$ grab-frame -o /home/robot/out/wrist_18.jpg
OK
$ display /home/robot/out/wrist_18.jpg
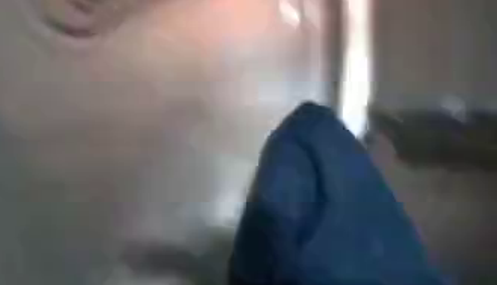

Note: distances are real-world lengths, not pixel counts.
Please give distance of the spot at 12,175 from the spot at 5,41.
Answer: The segment joining the spot at 12,175 and the spot at 5,41 has a length of 0.051 m.
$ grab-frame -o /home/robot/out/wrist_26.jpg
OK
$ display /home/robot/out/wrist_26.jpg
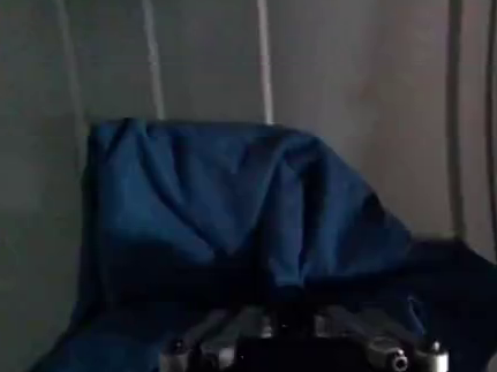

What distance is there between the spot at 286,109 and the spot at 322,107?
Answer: The straight-line distance between the spot at 286,109 and the spot at 322,107 is 0.019 m.
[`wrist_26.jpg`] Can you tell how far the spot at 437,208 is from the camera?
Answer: Relative to the camera, the spot at 437,208 sits at a depth of 0.204 m.
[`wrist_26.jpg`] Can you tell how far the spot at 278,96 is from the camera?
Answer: The spot at 278,96 is at a depth of 0.203 m.
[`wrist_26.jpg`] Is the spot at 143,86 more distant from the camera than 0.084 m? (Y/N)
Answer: Y
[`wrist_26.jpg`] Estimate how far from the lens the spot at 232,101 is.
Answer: The range from the camera to the spot at 232,101 is 0.203 m.
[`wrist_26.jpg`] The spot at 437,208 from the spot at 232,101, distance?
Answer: The distance separating the spot at 437,208 and the spot at 232,101 is roughly 0.126 m.
